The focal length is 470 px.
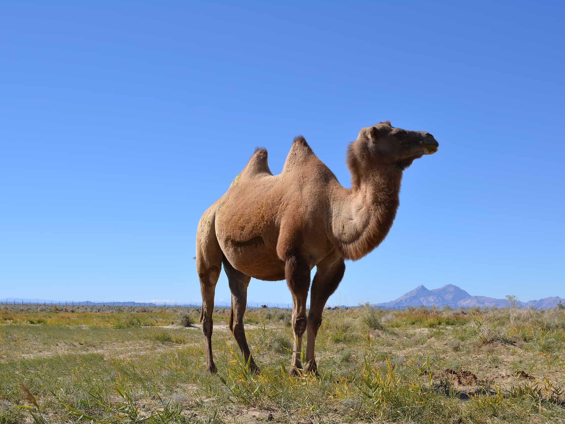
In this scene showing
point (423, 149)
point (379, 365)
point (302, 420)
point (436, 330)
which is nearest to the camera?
point (302, 420)

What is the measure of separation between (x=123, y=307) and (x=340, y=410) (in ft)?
243

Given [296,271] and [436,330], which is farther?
[436,330]

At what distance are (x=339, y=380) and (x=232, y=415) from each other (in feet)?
4.08

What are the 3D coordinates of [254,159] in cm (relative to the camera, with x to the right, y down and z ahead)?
(-50, -94, 837)

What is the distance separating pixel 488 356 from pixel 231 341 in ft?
22.1

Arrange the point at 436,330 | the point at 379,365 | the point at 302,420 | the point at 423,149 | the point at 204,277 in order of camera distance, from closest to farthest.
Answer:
the point at 302,420 → the point at 423,149 → the point at 379,365 → the point at 204,277 → the point at 436,330

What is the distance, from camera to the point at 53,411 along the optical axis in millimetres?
4636

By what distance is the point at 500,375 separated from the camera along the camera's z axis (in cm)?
647

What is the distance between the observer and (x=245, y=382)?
15.2 ft

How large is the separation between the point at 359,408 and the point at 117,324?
75.8 feet

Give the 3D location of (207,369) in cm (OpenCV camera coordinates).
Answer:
(-120, 252, 748)

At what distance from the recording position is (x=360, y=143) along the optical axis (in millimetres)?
5831

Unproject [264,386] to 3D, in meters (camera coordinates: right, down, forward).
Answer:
(-0.18, 1.72, 4.61)

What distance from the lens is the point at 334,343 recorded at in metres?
11.0

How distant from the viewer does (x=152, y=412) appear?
3938 mm

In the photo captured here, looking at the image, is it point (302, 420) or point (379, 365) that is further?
point (379, 365)

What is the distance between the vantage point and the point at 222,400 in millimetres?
4561

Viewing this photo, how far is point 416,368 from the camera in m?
5.28

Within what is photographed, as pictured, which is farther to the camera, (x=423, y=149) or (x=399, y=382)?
(x=423, y=149)

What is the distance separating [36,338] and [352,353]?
14640mm

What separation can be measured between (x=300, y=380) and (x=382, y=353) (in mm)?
3670

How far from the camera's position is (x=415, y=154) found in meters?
5.58
